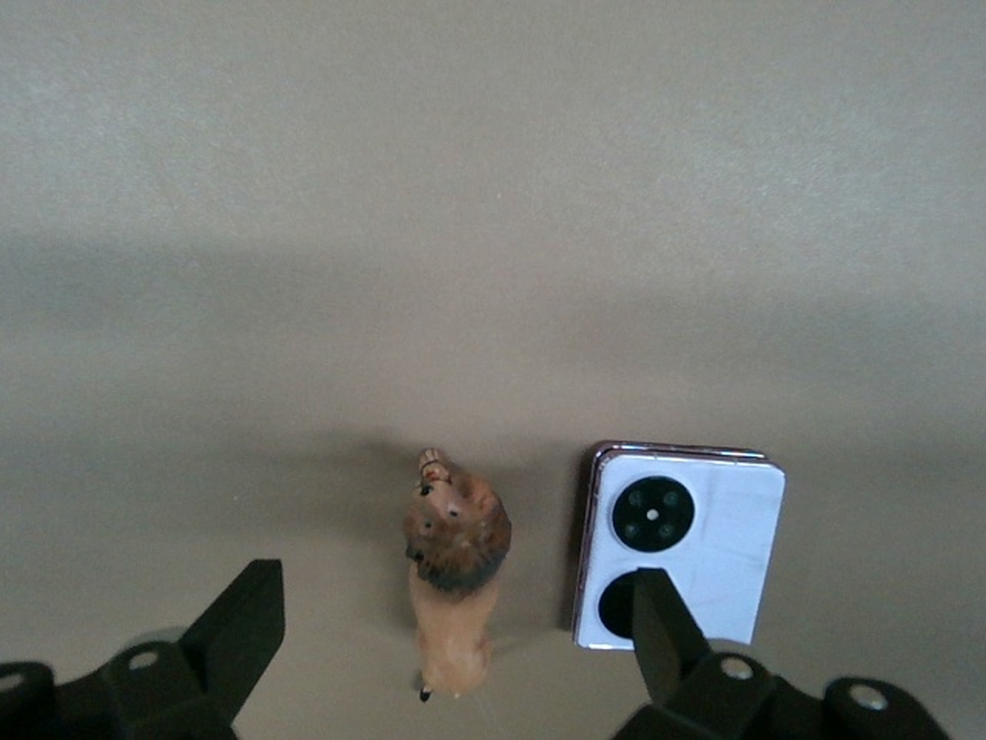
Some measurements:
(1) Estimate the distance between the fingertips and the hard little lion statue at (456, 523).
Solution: around 0.022 m
